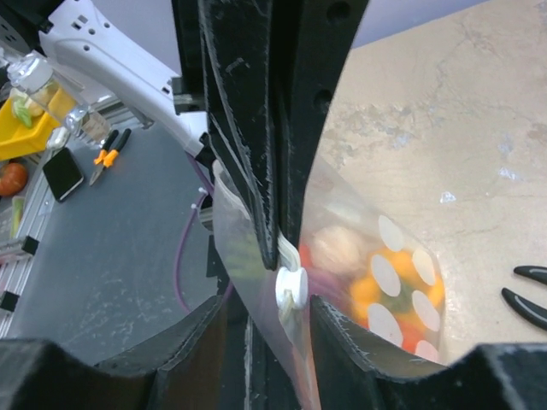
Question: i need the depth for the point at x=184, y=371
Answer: 7.1 centimeters

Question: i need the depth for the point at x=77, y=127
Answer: 75.1 centimeters

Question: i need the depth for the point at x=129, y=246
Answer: 59.4 centimeters

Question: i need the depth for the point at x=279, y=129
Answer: 14.5 centimeters

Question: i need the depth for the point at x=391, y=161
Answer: 49.3 centimeters

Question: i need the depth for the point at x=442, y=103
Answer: 51.1 centimeters

